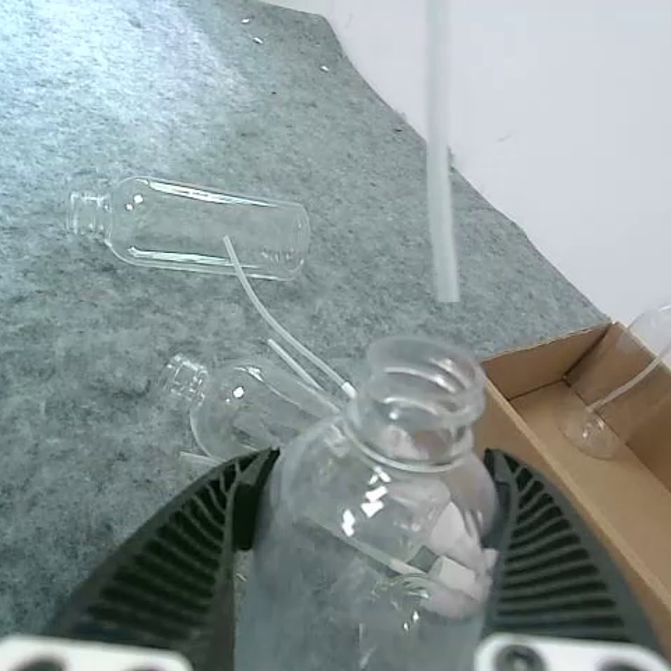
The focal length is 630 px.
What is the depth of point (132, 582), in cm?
8.6
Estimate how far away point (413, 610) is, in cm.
10.7
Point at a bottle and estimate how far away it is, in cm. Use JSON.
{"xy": [154, 222], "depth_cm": 33.2}
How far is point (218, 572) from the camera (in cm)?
9.3
